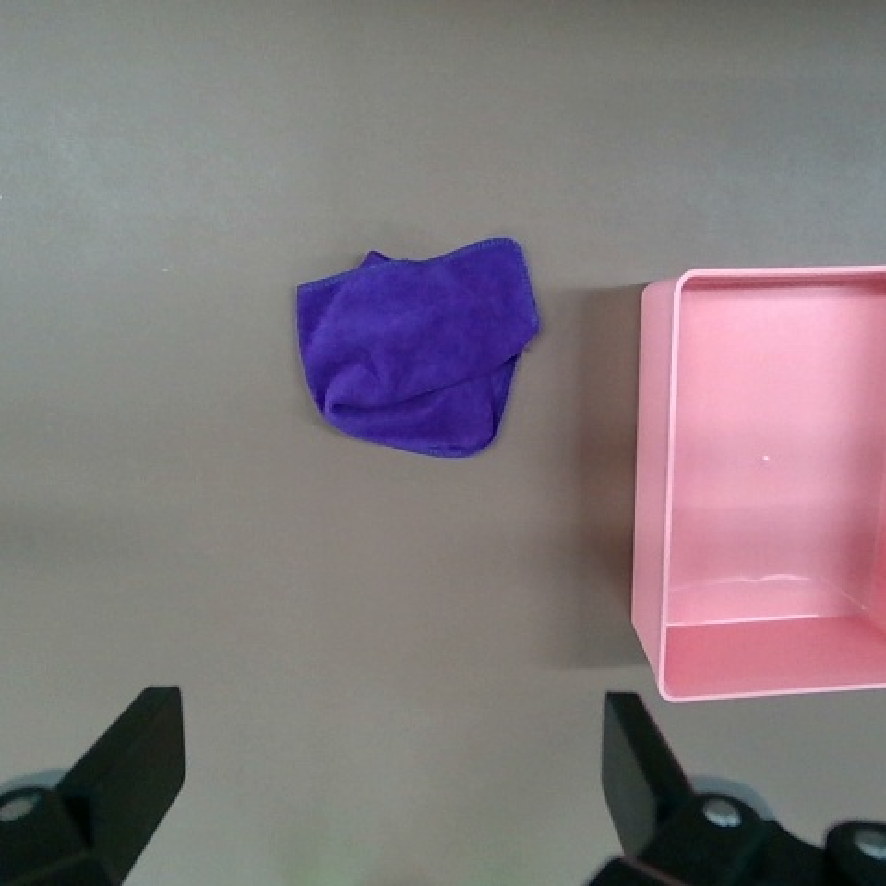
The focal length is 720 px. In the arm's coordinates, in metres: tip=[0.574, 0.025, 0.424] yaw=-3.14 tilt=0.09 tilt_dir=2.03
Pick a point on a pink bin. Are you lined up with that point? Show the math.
Pink bin: at (650, 480)
Going straight down, the gripper lands at: (406, 418)
Gap right in the picture ≈ 0.188 m
Gap up in the picture ≈ -0.048 m
Picture right, in the arm's axes = (cos(yaw), sin(yaw)) = (cos(-3.14), sin(-3.14)) = (-1.000, -0.002)
Picture up, in the arm's axes = (-sin(yaw), cos(yaw)) = (0.002, -1.000)
Move = gap right · picture right + gap up · picture up = 0.188 · (-1.000, -0.002) + (-0.048) · (0.002, -1.000) = (-0.188, 0.048) m
Target = tip + move = (0.574, 0.025) + (-0.188, 0.048) = (0.386, 0.073) m
Distance to move = √((-0.188)² + 0.048²) = 0.194 m
Lined up (within 0.02 m)? 0.194 ≥ 0.02, so no
